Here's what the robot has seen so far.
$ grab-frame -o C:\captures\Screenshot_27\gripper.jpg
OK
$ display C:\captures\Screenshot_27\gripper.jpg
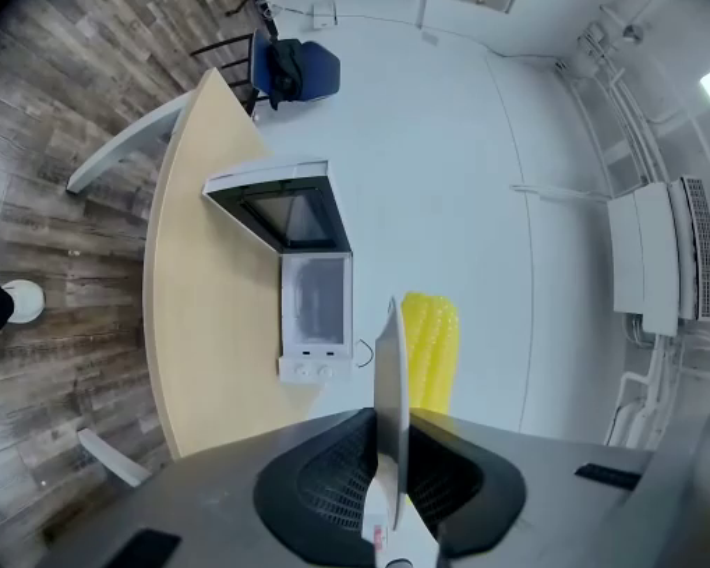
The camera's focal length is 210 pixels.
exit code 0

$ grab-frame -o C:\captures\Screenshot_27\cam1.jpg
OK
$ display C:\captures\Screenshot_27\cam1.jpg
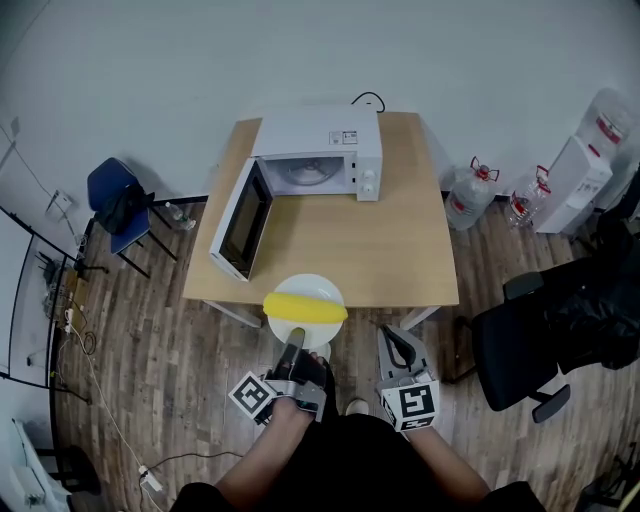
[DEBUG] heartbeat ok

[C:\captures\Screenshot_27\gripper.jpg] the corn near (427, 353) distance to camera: 11.2 centimetres
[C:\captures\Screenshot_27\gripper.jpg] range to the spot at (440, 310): 11.5 centimetres
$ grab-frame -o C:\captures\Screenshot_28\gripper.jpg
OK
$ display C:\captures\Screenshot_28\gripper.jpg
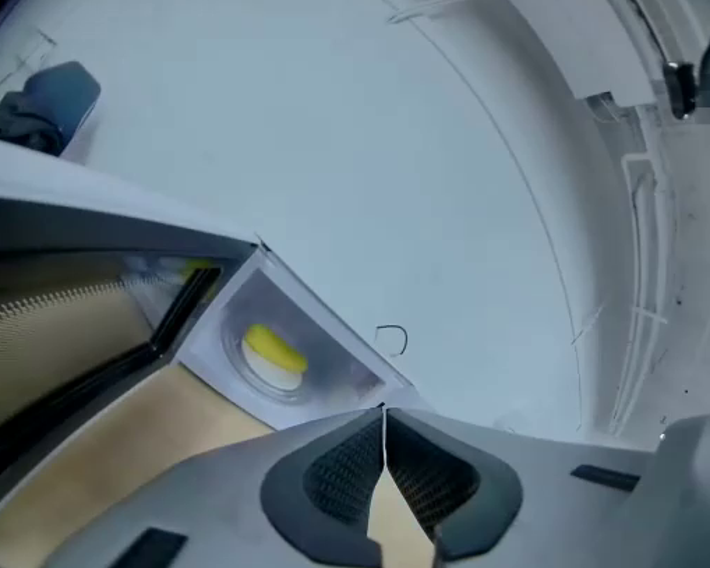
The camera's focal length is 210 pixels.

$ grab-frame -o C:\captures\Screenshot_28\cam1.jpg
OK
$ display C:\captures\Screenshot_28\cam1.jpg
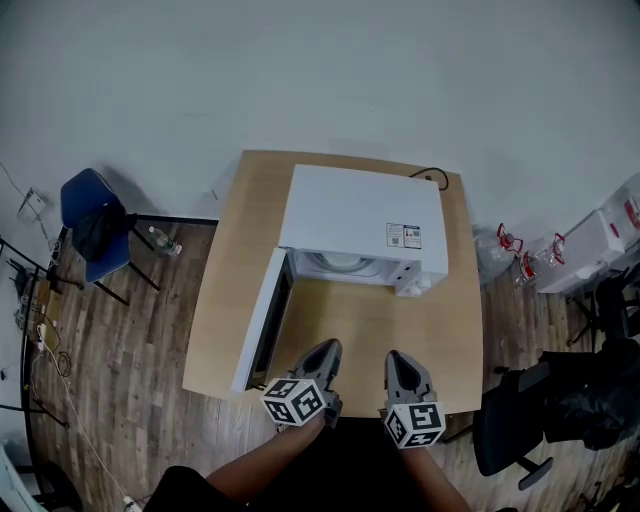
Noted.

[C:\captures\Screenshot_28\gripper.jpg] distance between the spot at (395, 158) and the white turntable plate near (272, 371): 84.2 centimetres
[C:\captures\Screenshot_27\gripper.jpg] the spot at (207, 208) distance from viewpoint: 34.1 centimetres
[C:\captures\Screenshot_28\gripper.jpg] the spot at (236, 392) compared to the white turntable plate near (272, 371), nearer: The spot at (236, 392)
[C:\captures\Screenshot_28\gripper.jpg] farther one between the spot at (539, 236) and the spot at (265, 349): The spot at (539, 236)
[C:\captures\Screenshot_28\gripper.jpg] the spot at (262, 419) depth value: 30.7 centimetres
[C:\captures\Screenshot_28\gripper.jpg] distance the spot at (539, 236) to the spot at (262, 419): 148.3 centimetres
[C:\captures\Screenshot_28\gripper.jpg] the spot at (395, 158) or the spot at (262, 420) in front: The spot at (262, 420)
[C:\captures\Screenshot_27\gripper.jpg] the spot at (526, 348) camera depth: 106.4 centimetres
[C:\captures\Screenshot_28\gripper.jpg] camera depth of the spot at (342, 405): 34.3 centimetres
